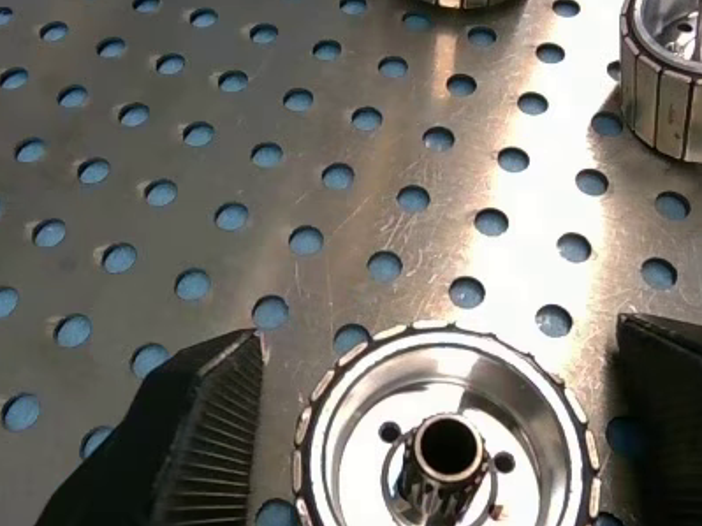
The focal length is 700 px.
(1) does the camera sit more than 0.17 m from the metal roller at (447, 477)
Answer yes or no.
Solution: no
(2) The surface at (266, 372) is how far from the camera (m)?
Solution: Approximately 0.115 m.
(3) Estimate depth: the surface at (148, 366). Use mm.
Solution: Its depth is about 117 mm.
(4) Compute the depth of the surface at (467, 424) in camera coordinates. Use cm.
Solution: It's 8.7 cm away.
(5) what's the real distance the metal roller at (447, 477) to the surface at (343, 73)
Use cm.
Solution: They're about 9.3 cm apart.
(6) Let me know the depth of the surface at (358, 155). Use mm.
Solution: The depth is 136 mm.
